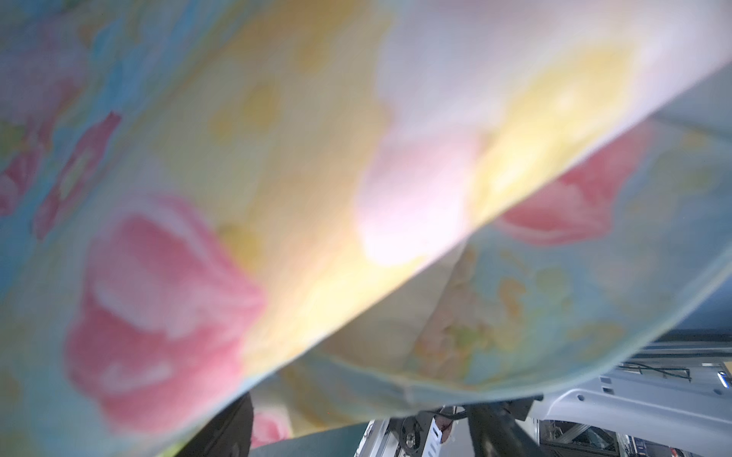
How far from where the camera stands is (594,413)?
26.0cm

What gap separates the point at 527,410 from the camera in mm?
272

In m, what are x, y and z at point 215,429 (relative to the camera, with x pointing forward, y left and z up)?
(0.069, 0.040, -0.048)

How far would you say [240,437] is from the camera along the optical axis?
0.249ft

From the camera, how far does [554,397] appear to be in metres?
0.268

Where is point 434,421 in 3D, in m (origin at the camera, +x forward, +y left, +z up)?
(0.371, -0.104, -0.251)

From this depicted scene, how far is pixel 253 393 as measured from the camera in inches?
4.36

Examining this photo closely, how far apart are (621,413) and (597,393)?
2.3 cm

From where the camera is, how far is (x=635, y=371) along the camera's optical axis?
280mm

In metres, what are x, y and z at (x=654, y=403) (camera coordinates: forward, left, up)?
(0.250, -0.287, -0.153)

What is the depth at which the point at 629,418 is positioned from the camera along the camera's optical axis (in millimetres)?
251

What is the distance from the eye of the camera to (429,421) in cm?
35.4

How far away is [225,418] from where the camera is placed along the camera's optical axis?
7.2 cm
